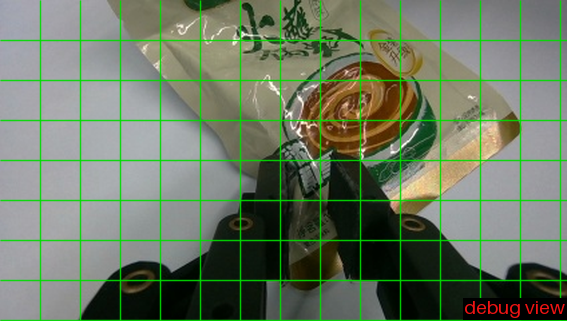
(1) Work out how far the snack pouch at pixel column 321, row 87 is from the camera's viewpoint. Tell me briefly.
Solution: About 10.3cm.
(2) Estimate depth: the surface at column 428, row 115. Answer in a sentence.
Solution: It's 12.4cm away.
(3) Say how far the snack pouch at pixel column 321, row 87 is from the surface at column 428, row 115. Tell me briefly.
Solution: Best guess: 5.3cm.
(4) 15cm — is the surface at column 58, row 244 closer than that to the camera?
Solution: Yes.
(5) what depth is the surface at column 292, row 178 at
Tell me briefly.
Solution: Depth: 9.5cm.
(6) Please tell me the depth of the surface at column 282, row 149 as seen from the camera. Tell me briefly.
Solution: Close to 9.7cm.
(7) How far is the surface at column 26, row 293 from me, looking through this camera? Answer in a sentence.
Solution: It's roughly 10.7cm from the lens.
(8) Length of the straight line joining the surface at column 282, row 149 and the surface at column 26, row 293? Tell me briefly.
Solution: Just about 10.9cm.
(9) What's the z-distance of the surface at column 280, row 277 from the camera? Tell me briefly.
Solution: Somewhere near 7.7cm.
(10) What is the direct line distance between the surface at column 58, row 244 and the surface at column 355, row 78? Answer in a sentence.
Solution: I'd say 13.3cm.
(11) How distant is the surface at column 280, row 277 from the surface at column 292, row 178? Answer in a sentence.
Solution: The distance is about 3.1cm.
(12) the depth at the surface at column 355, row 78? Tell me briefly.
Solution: About 10.6cm from the camera.
